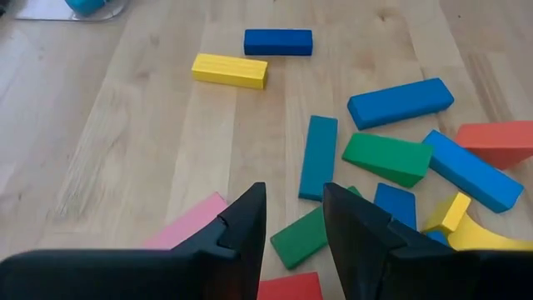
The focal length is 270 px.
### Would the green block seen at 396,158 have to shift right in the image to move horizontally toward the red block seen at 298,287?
No

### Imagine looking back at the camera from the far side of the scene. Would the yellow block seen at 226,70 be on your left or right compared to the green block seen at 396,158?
Right

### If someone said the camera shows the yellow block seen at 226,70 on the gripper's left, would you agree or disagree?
Agree

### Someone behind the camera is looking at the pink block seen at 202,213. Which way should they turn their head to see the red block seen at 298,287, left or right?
Right

